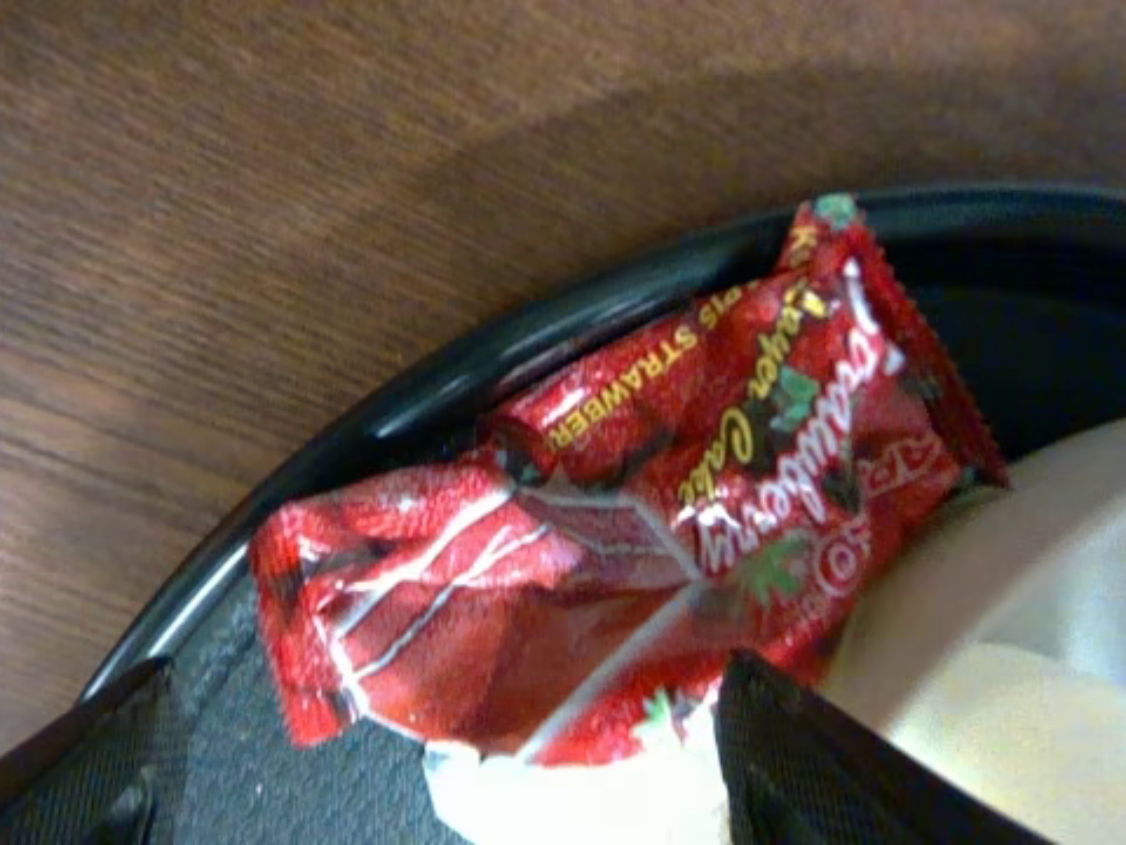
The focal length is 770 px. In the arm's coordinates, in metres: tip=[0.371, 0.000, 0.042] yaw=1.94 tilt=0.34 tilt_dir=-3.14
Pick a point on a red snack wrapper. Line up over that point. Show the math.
Red snack wrapper: at (514, 595)
Going straight down, the gripper lands at: (430, 621)
Gap right in the picture ≈ 0.014 m
Gap up in the picture ≈ 0.004 m
Picture right, in the arm's axes = (cos(yaw), sin(yaw)) = (cos(1.94), sin(1.94)) = (-0.361, 0.933)
Picture up, in the arm's axes = (-sin(yaw), cos(yaw)) = (-0.933, -0.361)
Move = gap right * picture right + gap up * picture up = 0.014 * (-0.361, 0.933) + 0.004 * (-0.933, -0.361) = (-0.009, 0.012) m
Goal = tip + move = (0.371, 0.000) + (-0.009, 0.012) = (0.362, 0.012) m
Distance to move = sqrt((-0.009)^2 + 0.012^2) = 0.015 m
Lined up to begin with (within 0.02 m)? 0.015 < 0.02, so yes
